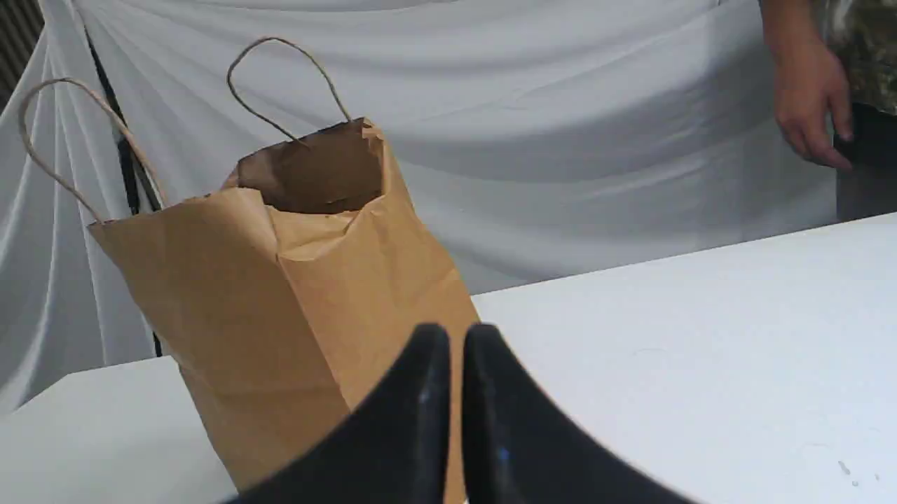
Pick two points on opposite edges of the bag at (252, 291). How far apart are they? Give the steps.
Actual size ≈ 20.7 cm
Opposite edges: (166, 346), (408, 195)
Size in the image = √((408 − 166)² + (346 − 195)²) = 285 px
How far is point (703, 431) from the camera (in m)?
0.434
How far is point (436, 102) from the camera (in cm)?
140.3
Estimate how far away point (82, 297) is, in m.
2.088
